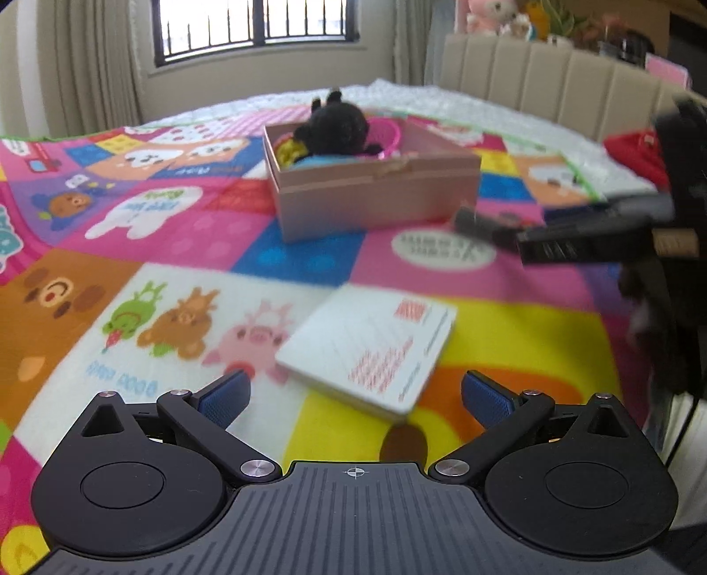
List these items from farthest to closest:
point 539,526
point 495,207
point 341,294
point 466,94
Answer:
point 466,94 > point 495,207 > point 341,294 > point 539,526

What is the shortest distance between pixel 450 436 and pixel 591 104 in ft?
4.02

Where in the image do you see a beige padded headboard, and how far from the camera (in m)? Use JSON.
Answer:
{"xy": [553, 84], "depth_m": 0.886}

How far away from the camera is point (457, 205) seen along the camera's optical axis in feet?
1.01

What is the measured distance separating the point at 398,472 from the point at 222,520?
36 mm

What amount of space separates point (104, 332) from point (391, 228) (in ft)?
0.84

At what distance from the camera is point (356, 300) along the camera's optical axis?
19.9 centimetres

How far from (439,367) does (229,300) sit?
14.6 cm

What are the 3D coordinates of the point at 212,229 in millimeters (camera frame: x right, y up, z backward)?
(-138, 62, -299)

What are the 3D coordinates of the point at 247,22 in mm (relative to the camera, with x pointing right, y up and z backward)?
(-706, 1795, -1561)

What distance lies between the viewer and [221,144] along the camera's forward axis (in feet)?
1.77

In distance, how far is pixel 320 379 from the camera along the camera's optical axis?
15.6 centimetres

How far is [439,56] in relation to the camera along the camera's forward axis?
1.75 meters

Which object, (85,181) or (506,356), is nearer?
(506,356)

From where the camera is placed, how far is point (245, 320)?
20.5cm

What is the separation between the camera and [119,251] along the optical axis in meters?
0.28

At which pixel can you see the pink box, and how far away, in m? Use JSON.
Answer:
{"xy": [376, 195], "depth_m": 0.273}

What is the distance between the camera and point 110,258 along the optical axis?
26.8 cm

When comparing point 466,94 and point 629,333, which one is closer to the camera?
point 629,333
